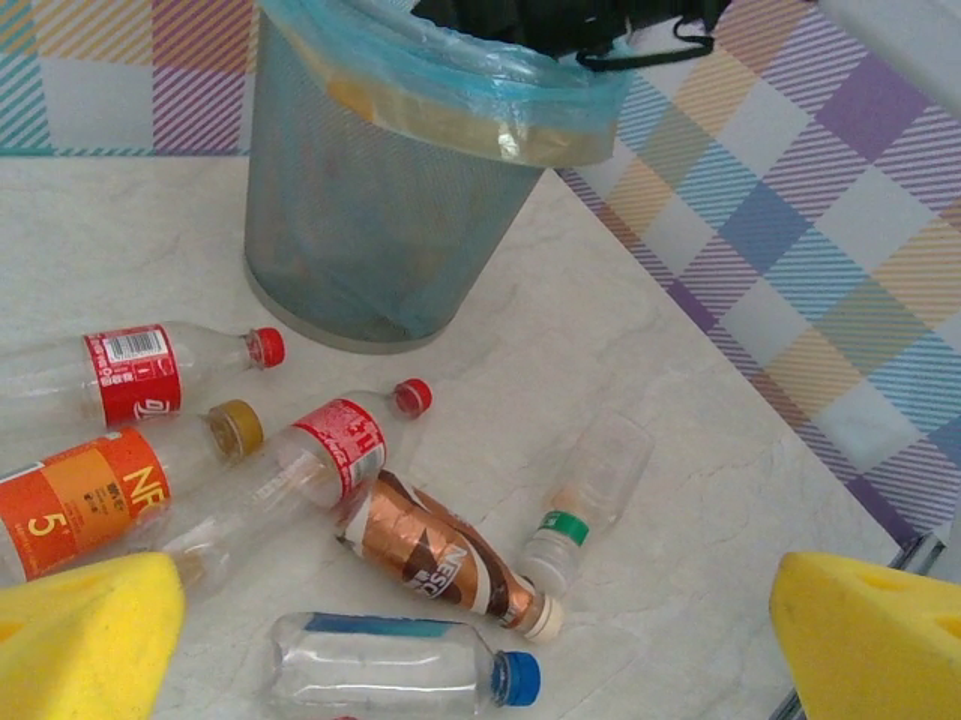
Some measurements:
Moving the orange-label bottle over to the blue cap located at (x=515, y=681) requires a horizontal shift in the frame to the right.
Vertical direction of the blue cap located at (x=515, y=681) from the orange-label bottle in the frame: down
